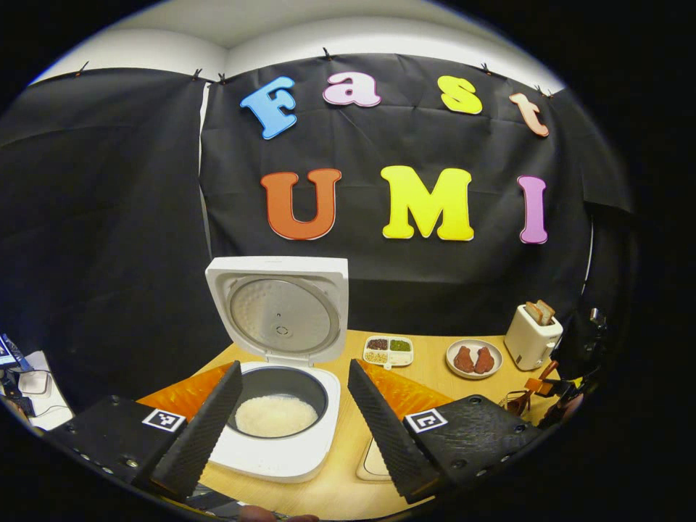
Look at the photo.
The picture puts pixel (358, 423) at a depth of 37.9 cm.
Of the two, pixel (465, 343) and pixel (192, 351), the farther is pixel (192, 351).
From the viewpoint of this photo, pixel (312, 159) is 79.6 cm away.
Checking pixel (432, 333) against pixel (168, 226), the one with less depth is pixel (168, 226).
From the look of it, pixel (404, 141) is 73.6 cm from the camera.
The real-world distance between pixel (358, 423) and pixel (312, 159) is approximately 93.9 cm.
A straight line from pixel (465, 343) to pixel (432, 333) would be 22.6 cm long.
